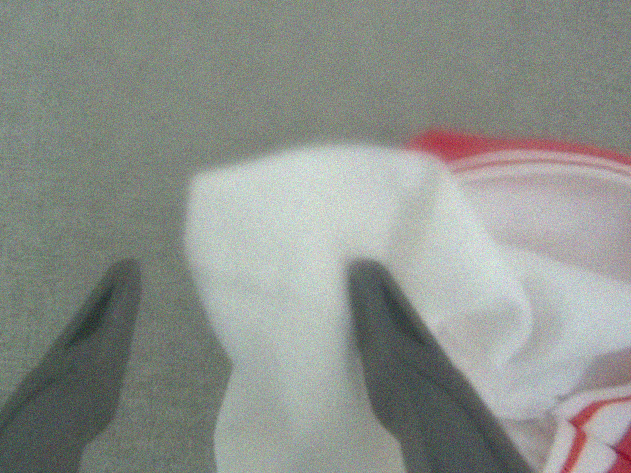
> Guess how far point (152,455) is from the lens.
Approx. 12.9 cm.
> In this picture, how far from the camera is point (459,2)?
Approx. 17.3 cm.
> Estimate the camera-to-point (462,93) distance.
Approx. 16.4 cm.
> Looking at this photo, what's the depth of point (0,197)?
Approx. 13.5 cm.
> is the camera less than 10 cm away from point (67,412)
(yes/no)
Yes.
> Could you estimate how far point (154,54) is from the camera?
Approx. 15.1 cm.
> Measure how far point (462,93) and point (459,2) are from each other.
Approx. 3.4 cm.
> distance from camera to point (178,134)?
Approx. 14.7 cm.
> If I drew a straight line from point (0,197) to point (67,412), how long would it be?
Approx. 9.0 cm.
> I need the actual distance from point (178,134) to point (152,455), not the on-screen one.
Approx. 8.6 cm.
